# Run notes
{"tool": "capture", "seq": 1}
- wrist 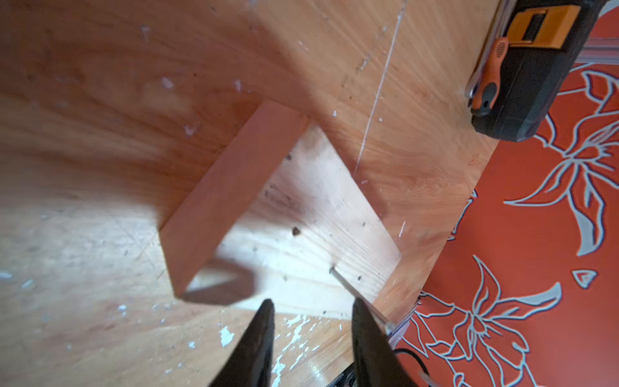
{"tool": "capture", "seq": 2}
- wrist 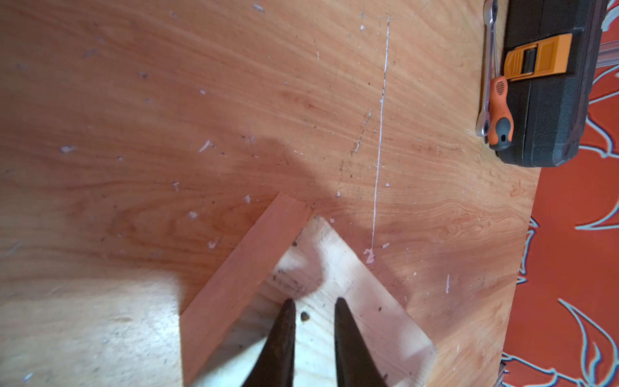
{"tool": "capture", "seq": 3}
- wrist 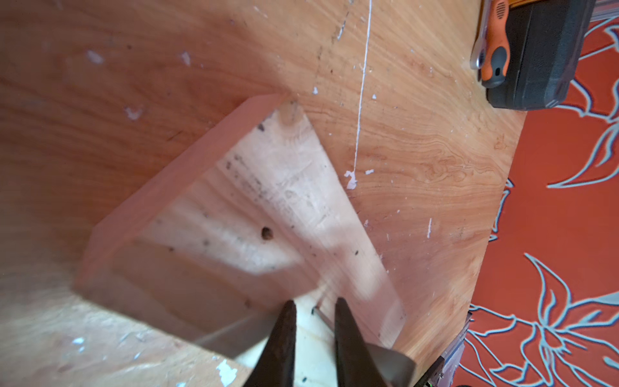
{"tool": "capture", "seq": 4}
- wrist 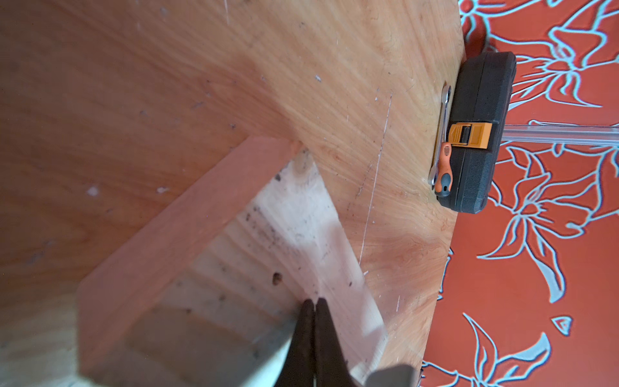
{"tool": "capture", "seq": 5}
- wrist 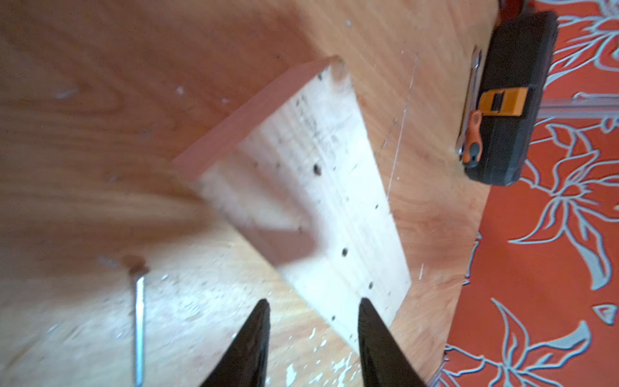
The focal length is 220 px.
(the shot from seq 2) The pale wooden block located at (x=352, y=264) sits 2.9 centimetres from the gripper's fingertips.
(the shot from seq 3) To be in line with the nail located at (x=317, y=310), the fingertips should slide 0.2 centimetres to the right.
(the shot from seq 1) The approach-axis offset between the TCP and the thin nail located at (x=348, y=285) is 4.8 centimetres.
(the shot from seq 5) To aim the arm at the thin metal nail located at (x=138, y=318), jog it 7.8 centimetres to the left and 0.5 centimetres down.
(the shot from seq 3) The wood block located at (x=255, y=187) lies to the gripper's left.
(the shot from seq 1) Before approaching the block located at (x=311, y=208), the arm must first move 0.1 centimetres to the left and 3.3 centimetres up.
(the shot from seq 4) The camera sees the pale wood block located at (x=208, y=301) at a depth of 5.9 centimetres.
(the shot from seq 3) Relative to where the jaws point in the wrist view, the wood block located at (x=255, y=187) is 5.4 centimetres up.
